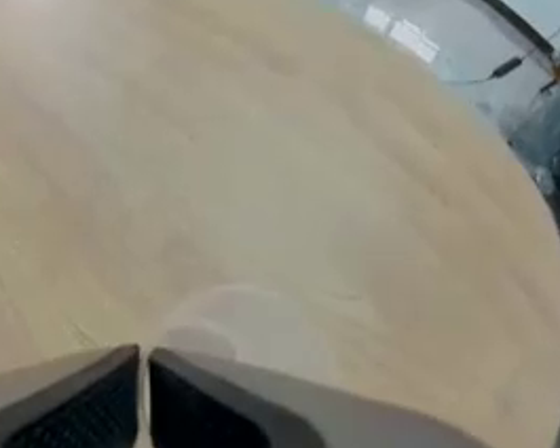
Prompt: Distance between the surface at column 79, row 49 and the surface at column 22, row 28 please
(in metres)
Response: approximately 0.076 meters

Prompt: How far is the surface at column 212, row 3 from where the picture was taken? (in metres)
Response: approximately 0.284 meters

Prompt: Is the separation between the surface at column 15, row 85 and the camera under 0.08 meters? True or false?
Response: false

